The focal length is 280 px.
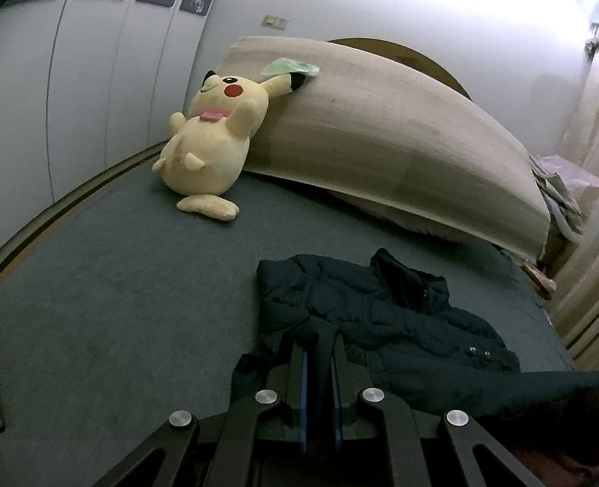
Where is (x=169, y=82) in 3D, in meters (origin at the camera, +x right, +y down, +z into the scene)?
(-0.848, -1.074, 1.432)

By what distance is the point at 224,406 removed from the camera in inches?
9.85

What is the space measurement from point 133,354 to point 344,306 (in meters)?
0.28

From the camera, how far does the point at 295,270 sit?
39.4cm

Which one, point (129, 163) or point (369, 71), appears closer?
point (369, 71)

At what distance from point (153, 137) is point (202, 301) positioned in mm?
1684

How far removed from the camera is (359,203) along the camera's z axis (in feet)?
2.42

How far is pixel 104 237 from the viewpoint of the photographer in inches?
15.14

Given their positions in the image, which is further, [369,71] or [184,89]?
[184,89]

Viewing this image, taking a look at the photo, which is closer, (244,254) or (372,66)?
(244,254)

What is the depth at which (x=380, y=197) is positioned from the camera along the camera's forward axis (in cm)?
68.0

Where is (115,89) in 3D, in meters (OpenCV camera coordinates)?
(-0.946, -0.820, 1.018)

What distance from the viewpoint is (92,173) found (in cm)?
111.3

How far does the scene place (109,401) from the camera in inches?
7.97

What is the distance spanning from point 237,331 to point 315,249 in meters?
0.25

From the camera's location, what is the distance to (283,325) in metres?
0.31

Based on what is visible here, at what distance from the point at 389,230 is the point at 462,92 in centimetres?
138.6
